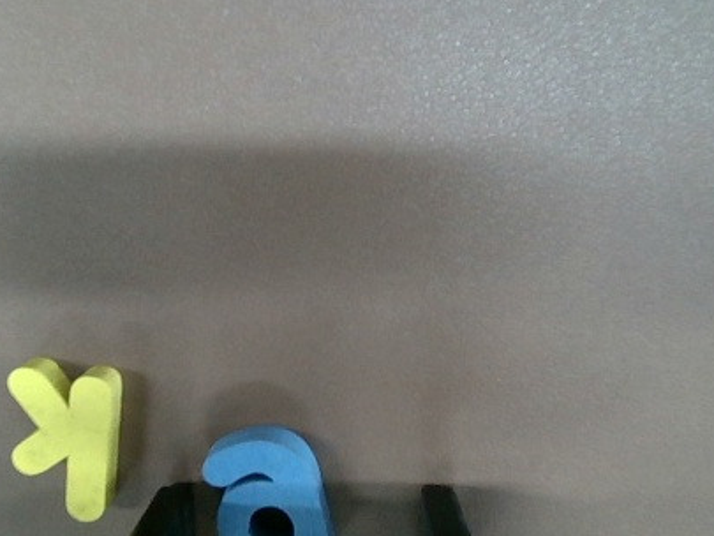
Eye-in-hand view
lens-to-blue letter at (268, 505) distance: 146 mm
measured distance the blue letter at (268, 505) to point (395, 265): 58 mm
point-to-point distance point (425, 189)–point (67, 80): 75 mm
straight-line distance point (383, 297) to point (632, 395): 57 mm
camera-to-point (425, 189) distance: 138 mm
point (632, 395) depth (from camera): 145 mm
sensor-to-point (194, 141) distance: 137 mm
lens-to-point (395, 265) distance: 141 mm
